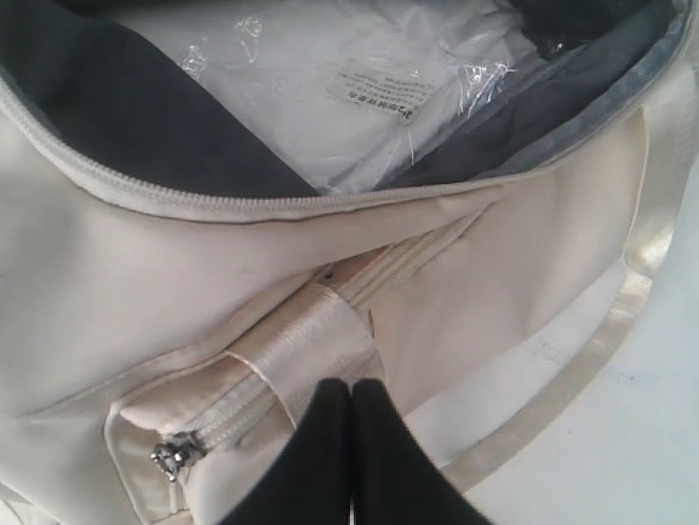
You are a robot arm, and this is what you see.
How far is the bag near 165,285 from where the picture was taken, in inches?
Looks like 6.5 inches.

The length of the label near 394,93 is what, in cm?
I'd guess 5.9 centimeters.

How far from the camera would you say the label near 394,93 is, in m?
Somewhere near 0.372 meters.

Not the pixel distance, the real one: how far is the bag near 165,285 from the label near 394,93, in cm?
Around 24.8 centimeters, point to point.

